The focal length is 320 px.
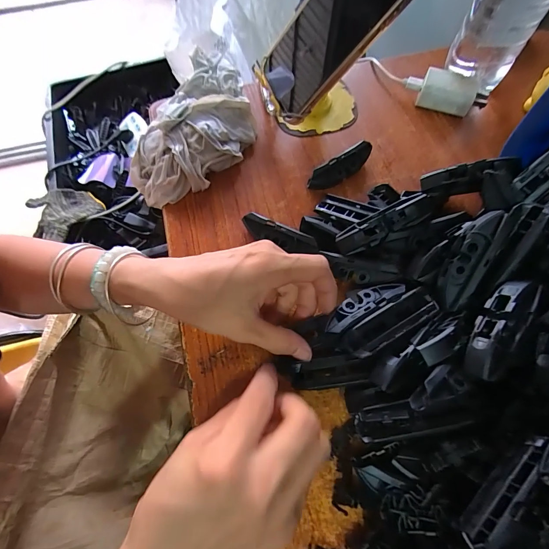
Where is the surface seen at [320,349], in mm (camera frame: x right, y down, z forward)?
(35, 57, 242)

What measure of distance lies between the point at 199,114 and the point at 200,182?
7.0cm

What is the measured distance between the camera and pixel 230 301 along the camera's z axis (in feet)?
0.67

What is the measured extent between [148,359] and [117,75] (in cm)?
79.6

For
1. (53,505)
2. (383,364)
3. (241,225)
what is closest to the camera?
(383,364)

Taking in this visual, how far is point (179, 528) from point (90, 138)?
92.1 centimetres

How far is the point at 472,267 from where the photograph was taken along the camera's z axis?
0.22 metres

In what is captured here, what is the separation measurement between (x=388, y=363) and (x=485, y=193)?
0.14 meters

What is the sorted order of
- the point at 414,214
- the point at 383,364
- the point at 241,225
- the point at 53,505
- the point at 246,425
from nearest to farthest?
the point at 246,425 < the point at 383,364 < the point at 414,214 < the point at 241,225 < the point at 53,505

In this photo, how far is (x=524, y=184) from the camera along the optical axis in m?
0.24

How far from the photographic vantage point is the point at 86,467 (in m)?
0.40

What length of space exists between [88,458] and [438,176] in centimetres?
51.2

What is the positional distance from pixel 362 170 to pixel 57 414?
1.478ft

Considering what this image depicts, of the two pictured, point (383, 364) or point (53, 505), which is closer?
point (383, 364)

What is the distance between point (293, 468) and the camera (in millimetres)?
159

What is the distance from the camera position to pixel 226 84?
331mm

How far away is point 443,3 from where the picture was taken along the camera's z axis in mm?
978

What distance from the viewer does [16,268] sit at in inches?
10.06

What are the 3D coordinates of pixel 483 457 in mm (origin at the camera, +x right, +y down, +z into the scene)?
(123, 107, 189)

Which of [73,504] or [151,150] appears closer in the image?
[151,150]

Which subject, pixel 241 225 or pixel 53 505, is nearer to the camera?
pixel 241 225

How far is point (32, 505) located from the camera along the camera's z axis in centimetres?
33.4

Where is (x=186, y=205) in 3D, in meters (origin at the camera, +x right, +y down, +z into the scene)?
(-0.087, -0.067, 0.316)
